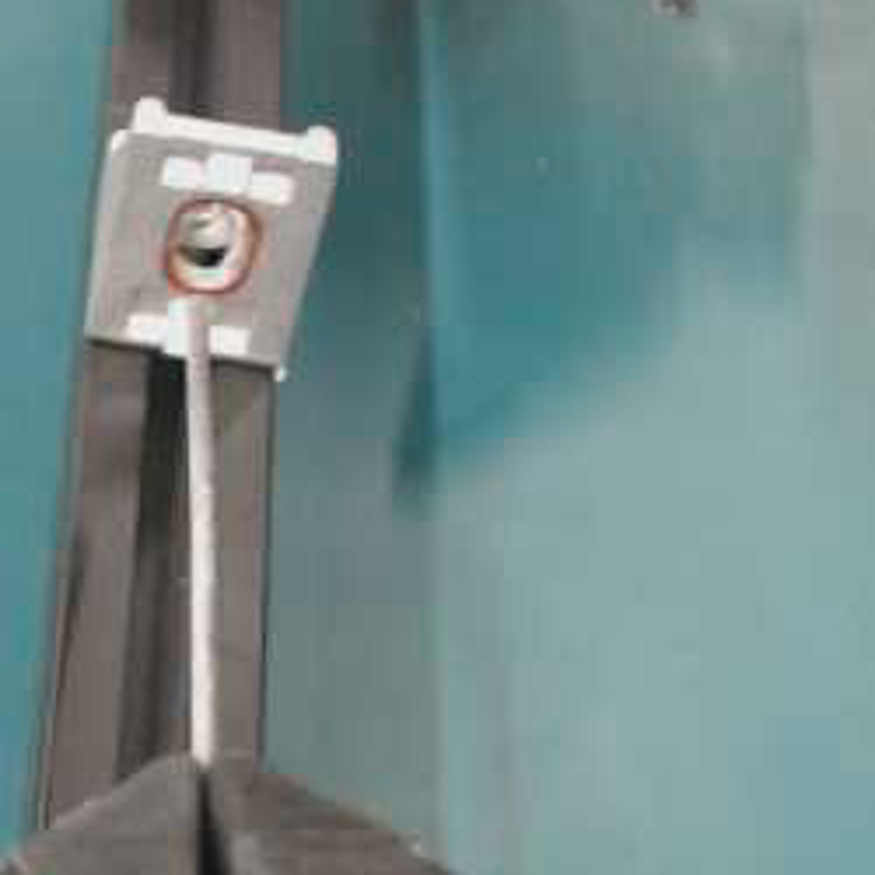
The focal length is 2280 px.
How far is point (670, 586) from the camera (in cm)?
27.1
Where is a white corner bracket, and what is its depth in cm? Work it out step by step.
Pixel: (211, 208)
Edges: (98, 212), (314, 254)
Span in pixels = sqrt((314 - 98)^2 + (254 - 212)^2) = 220 px
Physical span: about 2.1 cm
Distance from the camera = focal length * physical span / span in pixels = 2280 * 2.1 / 220 = 21.8 cm
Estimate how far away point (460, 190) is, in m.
0.307
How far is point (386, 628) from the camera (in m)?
0.260
